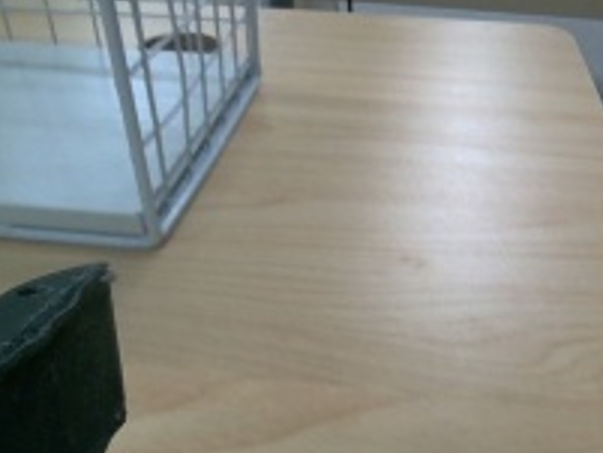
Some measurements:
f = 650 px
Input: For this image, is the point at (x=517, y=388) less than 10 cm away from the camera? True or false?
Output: False
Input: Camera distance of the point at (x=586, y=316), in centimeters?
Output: About 20.4 cm
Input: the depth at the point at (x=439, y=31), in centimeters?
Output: About 43.0 cm
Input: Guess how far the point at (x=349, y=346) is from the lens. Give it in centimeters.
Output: About 20.0 cm
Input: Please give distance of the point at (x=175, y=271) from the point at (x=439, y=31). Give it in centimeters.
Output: About 27.9 cm
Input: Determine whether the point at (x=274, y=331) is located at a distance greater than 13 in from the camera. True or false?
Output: False
